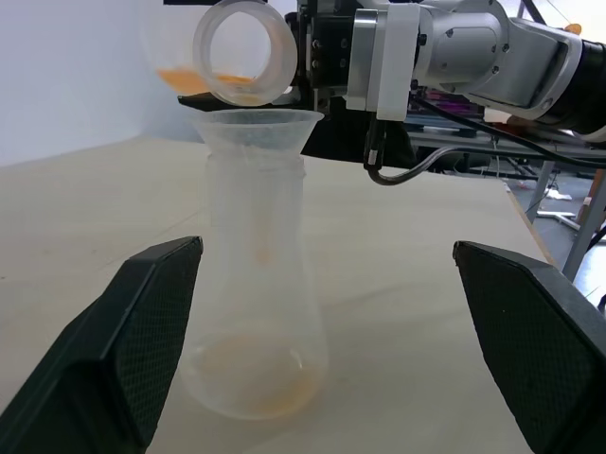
the spot at (170, 256) observed depth: 78 mm.
the spot at (395, 37) / the spot at (581, 115) distance: 161 mm.
farthest of the spot at (523, 215) and the spot at (136, 371): The spot at (523, 215).
the spot at (395, 37) depth from viewpoint: 178 mm.
direct distance the spot at (136, 371)–the spot at (529, 78): 271 mm.
the spot at (529, 78)/the spot at (329, 63) farther from lens: The spot at (529, 78).
range to the spot at (581, 115): 249 mm.
